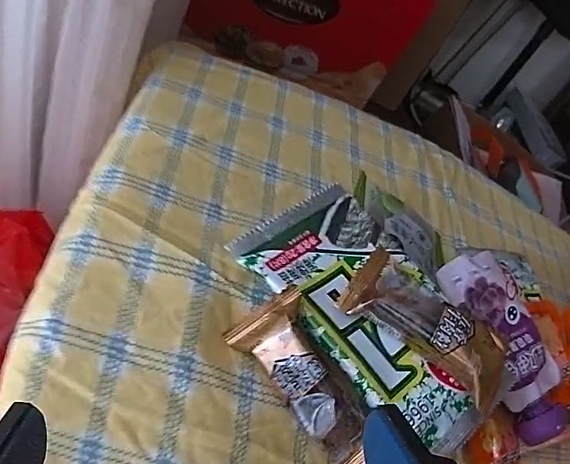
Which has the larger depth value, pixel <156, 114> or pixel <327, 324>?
Pixel <156, 114>
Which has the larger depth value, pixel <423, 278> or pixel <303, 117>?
Pixel <303, 117>
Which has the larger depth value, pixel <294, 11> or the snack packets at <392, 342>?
Pixel <294, 11>
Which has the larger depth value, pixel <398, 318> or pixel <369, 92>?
Pixel <369, 92>
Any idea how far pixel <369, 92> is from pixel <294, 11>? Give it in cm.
About 16.1 cm
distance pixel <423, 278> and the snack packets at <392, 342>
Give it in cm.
About 4.0 cm
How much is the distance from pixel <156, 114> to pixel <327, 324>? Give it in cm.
About 16.2 cm
